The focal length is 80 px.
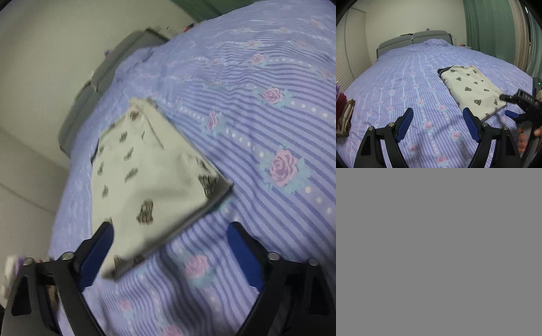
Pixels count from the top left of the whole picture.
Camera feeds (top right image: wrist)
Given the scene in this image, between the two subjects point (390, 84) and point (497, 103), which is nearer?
point (497, 103)

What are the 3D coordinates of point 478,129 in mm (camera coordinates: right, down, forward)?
(41, 42, 66)

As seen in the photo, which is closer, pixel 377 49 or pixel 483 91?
pixel 483 91

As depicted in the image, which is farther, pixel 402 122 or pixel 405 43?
pixel 405 43

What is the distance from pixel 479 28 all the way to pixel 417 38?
4.888ft

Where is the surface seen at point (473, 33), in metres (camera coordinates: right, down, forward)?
(0.922, -1.410, 1.544)

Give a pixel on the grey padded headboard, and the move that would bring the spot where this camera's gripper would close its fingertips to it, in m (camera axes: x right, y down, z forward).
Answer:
(413,40), offset (-0.566, -1.127, 1.396)

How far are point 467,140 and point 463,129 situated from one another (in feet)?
0.099

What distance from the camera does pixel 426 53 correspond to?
0.773 m

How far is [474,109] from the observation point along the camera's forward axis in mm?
193

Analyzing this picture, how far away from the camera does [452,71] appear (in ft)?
1.070

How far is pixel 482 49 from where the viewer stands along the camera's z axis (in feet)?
5.027

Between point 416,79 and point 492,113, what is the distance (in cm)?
32.2

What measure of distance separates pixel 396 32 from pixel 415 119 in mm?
2218

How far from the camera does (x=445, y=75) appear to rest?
1.028 ft

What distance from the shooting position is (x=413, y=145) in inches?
5.40

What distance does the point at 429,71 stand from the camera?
1.272ft

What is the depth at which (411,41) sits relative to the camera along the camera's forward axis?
152.2cm
